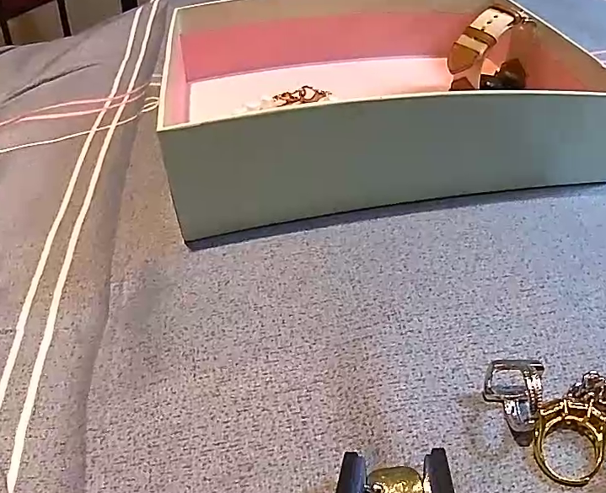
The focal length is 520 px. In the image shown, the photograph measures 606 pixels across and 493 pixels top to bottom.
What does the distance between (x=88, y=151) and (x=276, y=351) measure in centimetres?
19.4

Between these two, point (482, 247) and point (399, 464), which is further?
point (482, 247)

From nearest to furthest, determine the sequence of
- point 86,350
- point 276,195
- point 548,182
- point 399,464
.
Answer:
point 399,464
point 86,350
point 276,195
point 548,182

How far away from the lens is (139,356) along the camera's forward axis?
0.519 feet

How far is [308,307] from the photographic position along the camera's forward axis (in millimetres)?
167

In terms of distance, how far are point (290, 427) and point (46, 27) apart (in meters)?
1.415

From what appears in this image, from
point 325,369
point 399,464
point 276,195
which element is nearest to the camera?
point 399,464

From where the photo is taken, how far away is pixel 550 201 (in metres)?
0.206

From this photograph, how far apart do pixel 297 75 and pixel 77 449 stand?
0.237 m

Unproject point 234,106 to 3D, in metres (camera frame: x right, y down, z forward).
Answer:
(-0.039, -0.076, 0.275)

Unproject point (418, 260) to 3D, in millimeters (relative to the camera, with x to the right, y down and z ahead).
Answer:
(40, 5, 179)

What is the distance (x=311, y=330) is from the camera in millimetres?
159

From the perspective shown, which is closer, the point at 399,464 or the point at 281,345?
the point at 399,464

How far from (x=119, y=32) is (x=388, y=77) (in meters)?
0.251

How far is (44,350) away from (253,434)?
93mm

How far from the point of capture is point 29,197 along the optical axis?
0.826 feet

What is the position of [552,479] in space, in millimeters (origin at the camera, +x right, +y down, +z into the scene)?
(64, 60, 114)

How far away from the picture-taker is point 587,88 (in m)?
0.224

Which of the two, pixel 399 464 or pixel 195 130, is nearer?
pixel 399 464

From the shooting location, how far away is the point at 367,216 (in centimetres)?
20.1

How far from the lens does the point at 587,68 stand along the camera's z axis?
0.219 m

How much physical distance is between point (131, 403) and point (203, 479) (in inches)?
1.40

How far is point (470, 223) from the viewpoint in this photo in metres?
0.195
